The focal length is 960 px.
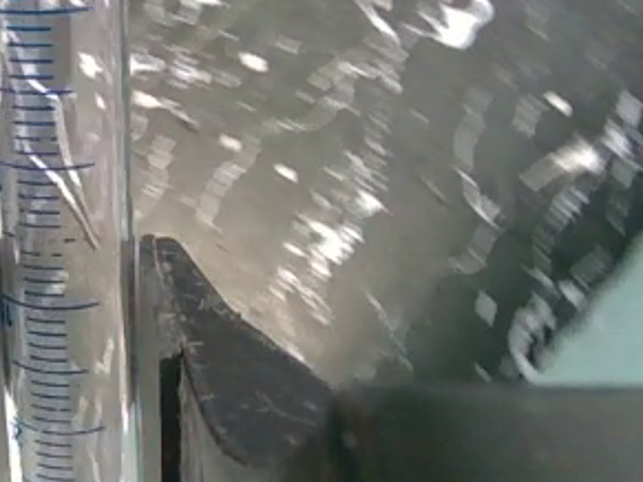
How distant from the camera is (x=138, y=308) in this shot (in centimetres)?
12.7

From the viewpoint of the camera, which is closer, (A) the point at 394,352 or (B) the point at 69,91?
(B) the point at 69,91

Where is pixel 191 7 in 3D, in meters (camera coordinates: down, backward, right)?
(-0.099, -0.398, -0.055)

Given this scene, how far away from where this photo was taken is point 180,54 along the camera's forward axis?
15.61 inches

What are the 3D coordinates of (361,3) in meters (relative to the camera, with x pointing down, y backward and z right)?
(-0.103, -0.420, 0.016)

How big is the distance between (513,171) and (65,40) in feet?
1.127

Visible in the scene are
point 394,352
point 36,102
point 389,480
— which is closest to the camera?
point 389,480

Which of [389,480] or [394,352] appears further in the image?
[394,352]

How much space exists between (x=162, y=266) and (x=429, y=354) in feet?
1.015

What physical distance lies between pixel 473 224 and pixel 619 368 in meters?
0.090

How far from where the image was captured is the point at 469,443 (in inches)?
1.42

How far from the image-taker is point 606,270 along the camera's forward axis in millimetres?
449

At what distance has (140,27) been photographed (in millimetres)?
392

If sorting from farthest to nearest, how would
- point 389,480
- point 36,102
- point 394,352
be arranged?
point 394,352 > point 36,102 > point 389,480

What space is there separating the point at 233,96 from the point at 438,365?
14.2cm

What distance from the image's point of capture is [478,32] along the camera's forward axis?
17.12 inches

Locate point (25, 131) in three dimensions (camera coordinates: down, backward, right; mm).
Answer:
(-14, -118, -38)

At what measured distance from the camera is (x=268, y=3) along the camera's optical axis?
408 millimetres

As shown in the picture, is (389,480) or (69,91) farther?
(69,91)

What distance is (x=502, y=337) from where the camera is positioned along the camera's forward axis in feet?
1.427

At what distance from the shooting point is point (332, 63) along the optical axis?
41.6cm

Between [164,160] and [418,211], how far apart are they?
111 mm
